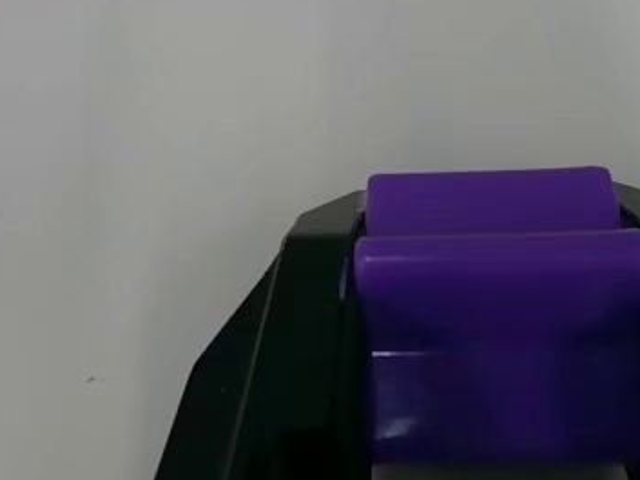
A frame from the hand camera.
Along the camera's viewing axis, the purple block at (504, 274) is 6.7 cm out.
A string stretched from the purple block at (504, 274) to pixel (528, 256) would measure 0.3 cm.
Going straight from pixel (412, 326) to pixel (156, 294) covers 5.1 cm.
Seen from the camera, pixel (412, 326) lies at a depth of 7.2 cm.
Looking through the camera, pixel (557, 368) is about 7.1 cm away.
